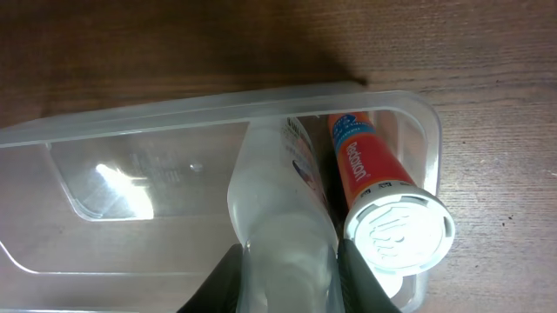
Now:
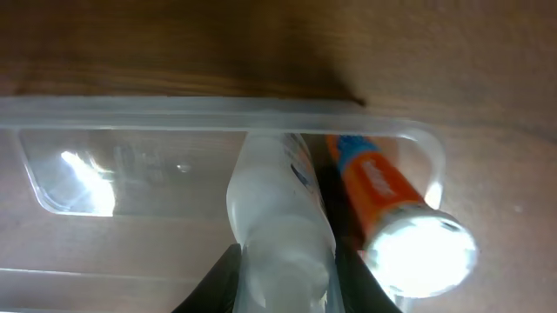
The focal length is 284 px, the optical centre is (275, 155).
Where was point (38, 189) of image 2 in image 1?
[73, 200]
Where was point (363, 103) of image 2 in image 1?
[363, 82]
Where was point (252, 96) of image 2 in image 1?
[251, 89]
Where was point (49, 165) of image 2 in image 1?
[80, 177]
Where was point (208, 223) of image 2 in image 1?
[227, 218]
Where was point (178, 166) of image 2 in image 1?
[191, 166]
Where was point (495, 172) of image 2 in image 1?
[522, 137]
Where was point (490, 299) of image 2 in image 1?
[535, 275]
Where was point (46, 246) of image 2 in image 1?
[87, 251]
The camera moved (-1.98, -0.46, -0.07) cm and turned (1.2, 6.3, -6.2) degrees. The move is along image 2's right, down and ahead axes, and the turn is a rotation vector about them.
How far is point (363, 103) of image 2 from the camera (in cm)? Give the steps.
In image 1: (363, 82)
Lens distortion: small
Without the rotation = (363, 82) rotated by (-1.2, -6.3, 6.2) degrees = (336, 98)
Parallax in x = 336 - 363 = -27 px
Pixels from centre = 336 - 275 = 61 px
Depth = (focal length * move right - pixels from centre * move ahead) / parallax = (284 * (-1.98) - 61 * (-0.07)) / (-27) = (-562.32 - (-4.27)) / (-27) = -558.05 / (-27) = 20.7 cm
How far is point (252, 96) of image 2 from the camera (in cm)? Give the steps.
In image 1: (251, 89)
Lens distortion: small
Without the rotation = (251, 89) rotated by (-1.2, -6.3, 6.2) degrees = (226, 90)
Parallax in x = 226 - 252 = -26 px
Pixels from centre = 226 - 275 = -49 px
Depth = (focal length * move right - pixels from centre * move ahead) / parallax = (284 * (-1.98) - (-49) * (-0.07)) / (-26) = (-562.32 - 3.43) / (-26) = -565.75 / (-26) = 21.8 cm
